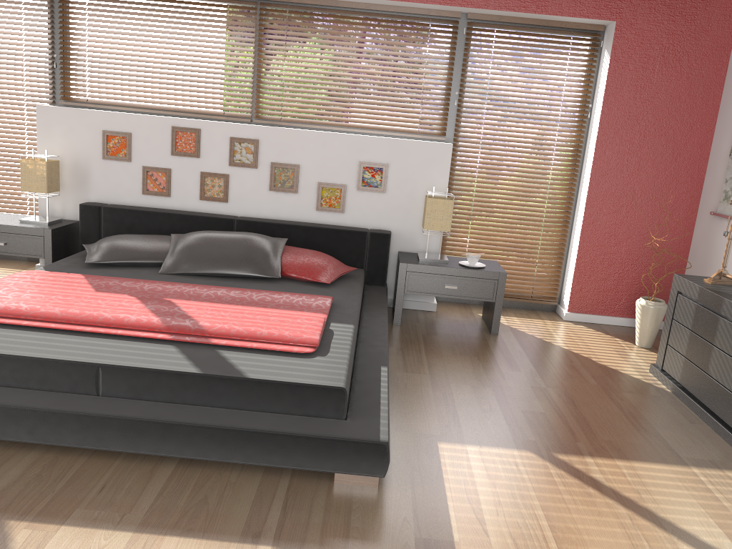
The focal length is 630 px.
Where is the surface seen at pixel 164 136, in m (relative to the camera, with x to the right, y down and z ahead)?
(-1.40, -0.96, 4.41)

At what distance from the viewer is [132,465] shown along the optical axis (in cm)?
227

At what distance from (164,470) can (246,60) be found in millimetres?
3210

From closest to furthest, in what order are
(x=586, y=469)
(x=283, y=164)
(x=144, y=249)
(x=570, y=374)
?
1. (x=586, y=469)
2. (x=570, y=374)
3. (x=144, y=249)
4. (x=283, y=164)

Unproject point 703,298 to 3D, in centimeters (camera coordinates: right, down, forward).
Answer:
(174, 12, 327)

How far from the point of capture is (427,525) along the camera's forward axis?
6.80ft

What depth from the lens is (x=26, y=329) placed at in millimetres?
2623

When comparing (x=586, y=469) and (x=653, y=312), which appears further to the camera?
(x=653, y=312)

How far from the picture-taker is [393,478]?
234cm

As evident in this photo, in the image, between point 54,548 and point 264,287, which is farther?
point 264,287

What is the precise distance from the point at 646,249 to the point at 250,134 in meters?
2.94

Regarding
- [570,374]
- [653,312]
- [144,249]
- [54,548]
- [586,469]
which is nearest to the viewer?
[54,548]

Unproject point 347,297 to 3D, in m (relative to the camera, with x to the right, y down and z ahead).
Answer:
(-0.11, 0.13, 3.58)

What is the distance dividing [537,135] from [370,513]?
11.1ft

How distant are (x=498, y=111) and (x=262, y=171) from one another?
1.77 meters

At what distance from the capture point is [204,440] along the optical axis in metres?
2.22

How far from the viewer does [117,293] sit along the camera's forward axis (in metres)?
3.15

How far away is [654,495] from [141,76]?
13.7 feet

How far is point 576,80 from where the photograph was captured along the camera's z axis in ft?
14.8

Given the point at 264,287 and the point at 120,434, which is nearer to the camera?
the point at 120,434

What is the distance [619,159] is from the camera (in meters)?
4.46

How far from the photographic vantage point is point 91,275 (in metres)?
3.41

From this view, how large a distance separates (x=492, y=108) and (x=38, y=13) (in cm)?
333
